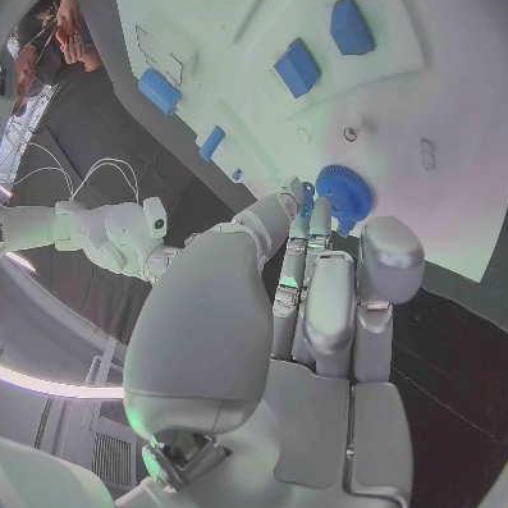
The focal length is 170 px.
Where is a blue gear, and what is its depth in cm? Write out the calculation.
Pixel: (349, 196)
Edges: (331, 165), (358, 220)
Span in pixels = √((358 - 331)² + (220 - 165)²) = 61 px
Physical span ≈ 5.0 cm
Distance from the camera = focal length · physical span / span in pixels = 170 · 5.0 / 61 = 13.9 cm
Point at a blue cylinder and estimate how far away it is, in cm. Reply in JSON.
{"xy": [152, 85], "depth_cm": 17.0}
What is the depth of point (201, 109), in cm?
20.4
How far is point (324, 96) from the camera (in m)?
0.091
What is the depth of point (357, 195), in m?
0.136
